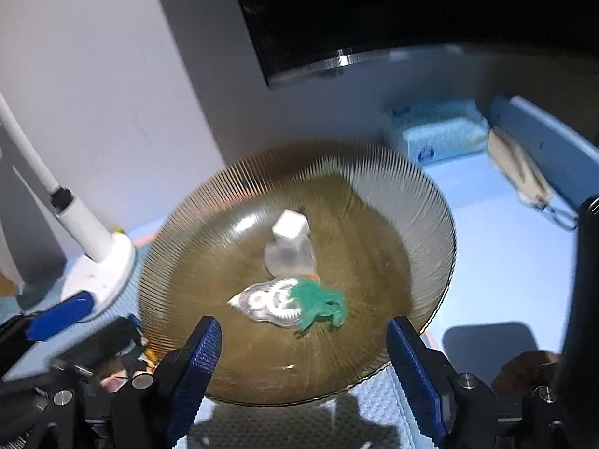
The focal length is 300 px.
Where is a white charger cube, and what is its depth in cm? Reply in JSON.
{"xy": [291, 227], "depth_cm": 30.2}
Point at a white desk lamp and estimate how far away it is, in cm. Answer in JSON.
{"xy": [104, 271], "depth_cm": 36.4}
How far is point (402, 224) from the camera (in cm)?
27.3
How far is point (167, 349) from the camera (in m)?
0.204
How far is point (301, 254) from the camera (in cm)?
27.9
